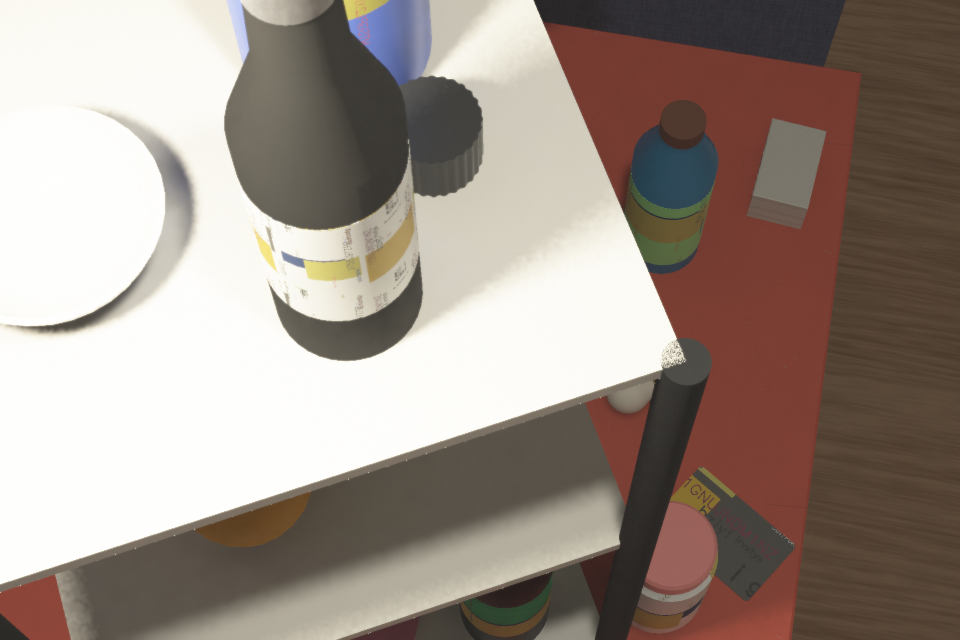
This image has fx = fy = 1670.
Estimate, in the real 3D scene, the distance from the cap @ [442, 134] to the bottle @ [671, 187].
About 468 millimetres
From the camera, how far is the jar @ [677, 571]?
About 1028 millimetres
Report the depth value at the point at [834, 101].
About 1291 millimetres
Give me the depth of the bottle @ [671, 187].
About 1118 millimetres
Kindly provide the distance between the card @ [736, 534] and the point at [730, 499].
About 25 millimetres
